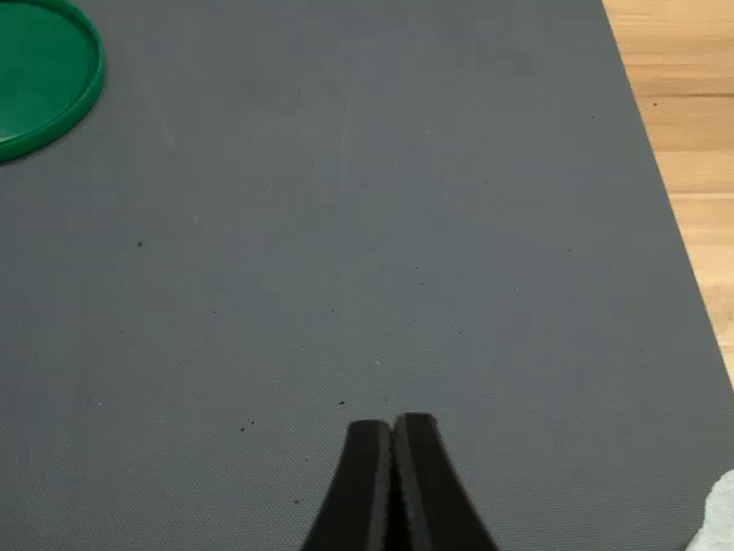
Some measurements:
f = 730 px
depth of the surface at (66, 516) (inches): 7.8
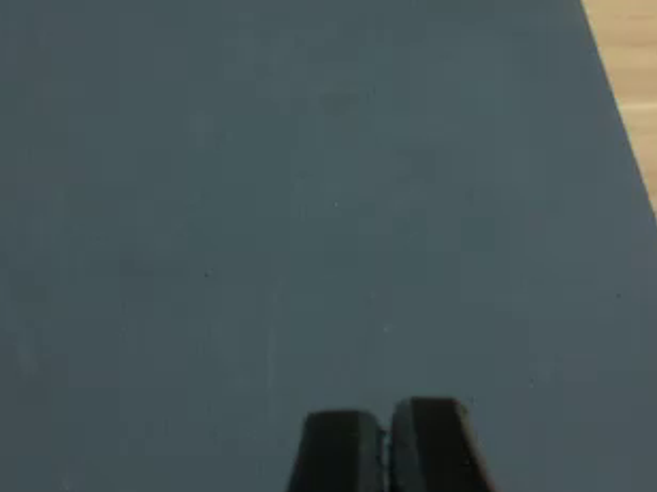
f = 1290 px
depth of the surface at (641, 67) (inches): 16.7
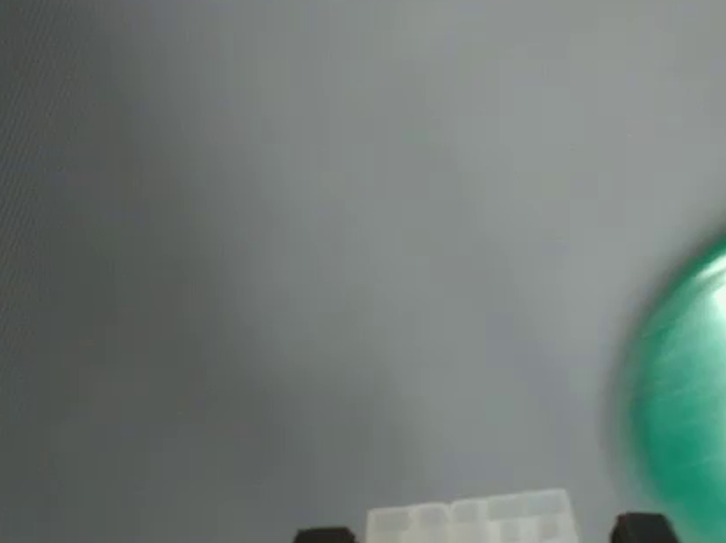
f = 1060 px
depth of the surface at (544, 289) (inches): 9.1
